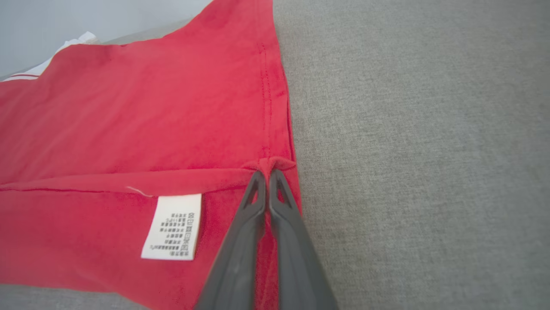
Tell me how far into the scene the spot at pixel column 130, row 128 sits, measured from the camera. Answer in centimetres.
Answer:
16.9 centimeters
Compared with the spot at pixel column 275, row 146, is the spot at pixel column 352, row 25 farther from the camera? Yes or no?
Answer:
yes
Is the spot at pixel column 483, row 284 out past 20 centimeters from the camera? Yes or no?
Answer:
no
